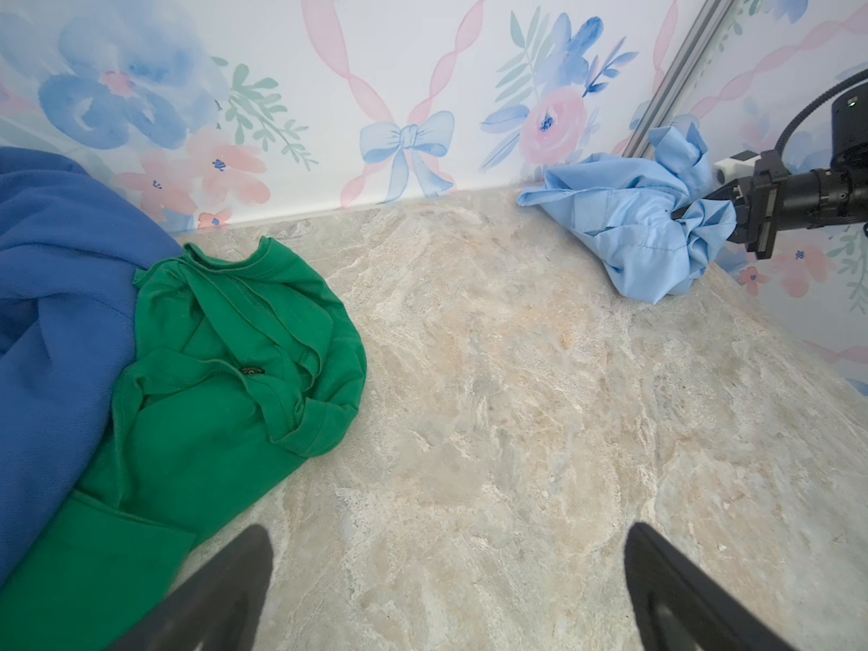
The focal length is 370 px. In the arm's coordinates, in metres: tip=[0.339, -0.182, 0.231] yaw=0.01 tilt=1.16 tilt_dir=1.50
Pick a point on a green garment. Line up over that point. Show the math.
Green garment: pixel (237, 394)
Where the gripper would land: (391, 615)
Error right in the image ≈ -0.138 m
Error up in the image ≈ 0.131 m
Image right, in the arm's axes = (cos(yaw), sin(yaw)) = (cos(0.01), sin(0.01)) = (1.000, 0.010)
Image up, in the arm's axes = (-sin(yaw), cos(yaw)) = (-0.010, 1.000)
Move = error right × image right + error up × image up = -0.138 × (1.000, 0.010) + 0.131 × (-0.010, 1.000) = (-0.139, 0.130) m
Target = tip + move = (0.339, -0.182) + (-0.139, 0.130) = (0.200, -0.052) m
Distance to move = √((-0.139)² + 0.130²) = 0.190 m
Lined up before moving (within 0.02 m)? 0.190 ≥ 0.02, so no
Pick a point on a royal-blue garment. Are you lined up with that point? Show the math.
Royal-blue garment: pixel (42, 240)
Where the gripper would land: (391, 615)
Error right in the image ≈ -0.285 m
Error up in the image ≈ 0.206 m
Image right, in the arm's axes = (cos(yaw), sin(yaw)) = (cos(0.01), sin(0.01)) = (1.000, 0.010)
Image up, in the arm's axes = (-sin(yaw), cos(yaw)) = (-0.010, 1.000)
Move = error right × image right + error up × image up = -0.285 × (1.000, 0.010) + 0.206 × (-0.010, 1.000) = (-0.287, 0.203) m
Target = tip + move = (0.339, -0.182) + (-0.287, 0.203) = (0.052, 0.021) m
Distance to move = √((-0.287)² + 0.203²) = 0.352 m
Lined up (within 0.02 m)? 0.352 ≥ 0.02, so no
